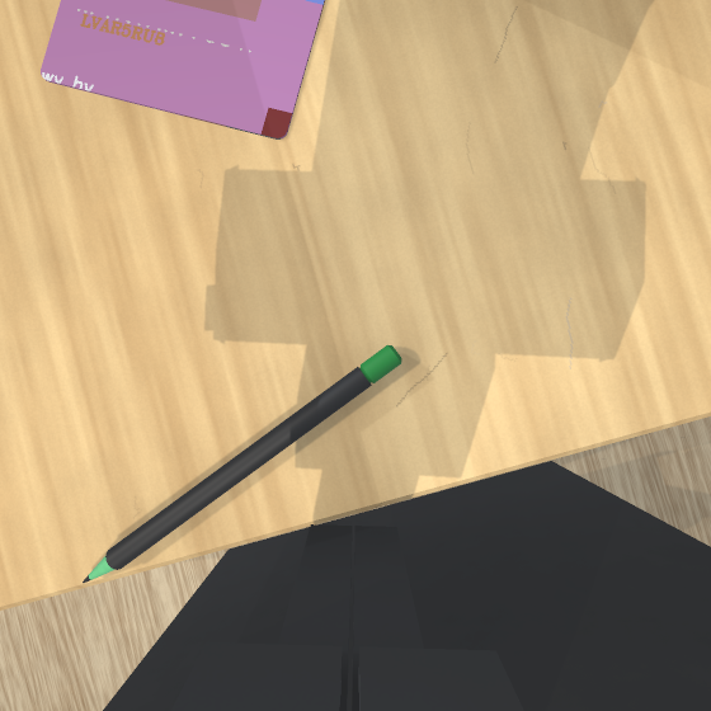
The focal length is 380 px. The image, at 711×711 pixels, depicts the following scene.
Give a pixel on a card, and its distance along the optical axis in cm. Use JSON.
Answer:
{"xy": [189, 56], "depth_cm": 12.3}

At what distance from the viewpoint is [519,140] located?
11.9cm

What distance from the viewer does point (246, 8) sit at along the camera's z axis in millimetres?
123

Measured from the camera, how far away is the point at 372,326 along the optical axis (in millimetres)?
120

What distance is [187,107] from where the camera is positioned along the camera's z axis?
123 mm

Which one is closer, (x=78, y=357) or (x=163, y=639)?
(x=78, y=357)

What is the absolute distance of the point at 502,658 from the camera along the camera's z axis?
0.437 m

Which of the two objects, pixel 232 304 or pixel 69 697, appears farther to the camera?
pixel 69 697

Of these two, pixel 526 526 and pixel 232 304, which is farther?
pixel 526 526

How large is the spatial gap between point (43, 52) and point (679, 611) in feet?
2.258

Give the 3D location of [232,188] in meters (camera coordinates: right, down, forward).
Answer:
(-0.040, -0.054, 0.123)

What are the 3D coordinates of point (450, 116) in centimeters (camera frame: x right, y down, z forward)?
(3.0, -7.6, 12.0)

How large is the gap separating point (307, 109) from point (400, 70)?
0.032m

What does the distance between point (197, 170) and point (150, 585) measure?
1.232 meters

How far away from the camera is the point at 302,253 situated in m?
0.121

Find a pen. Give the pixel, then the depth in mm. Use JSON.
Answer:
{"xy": [248, 461], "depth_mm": 113}

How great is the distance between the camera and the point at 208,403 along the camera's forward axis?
0.121 meters

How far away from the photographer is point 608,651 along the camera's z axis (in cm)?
40.7

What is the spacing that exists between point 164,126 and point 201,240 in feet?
0.131
